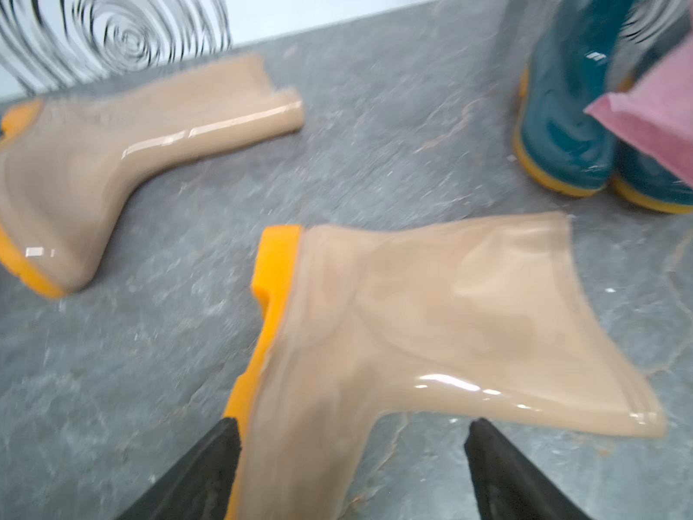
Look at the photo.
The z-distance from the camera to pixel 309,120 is 376 millimetres.
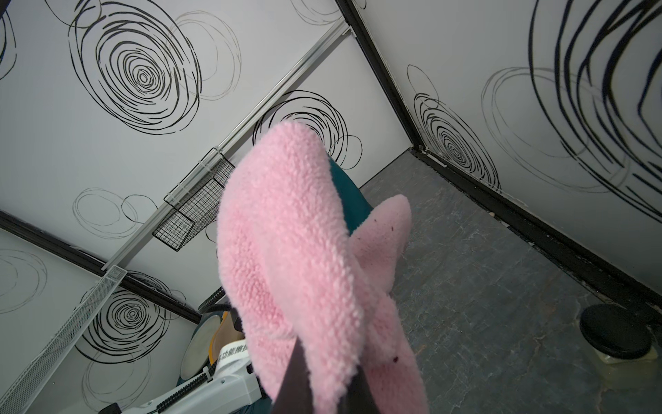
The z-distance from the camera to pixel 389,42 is 559 millimetres.
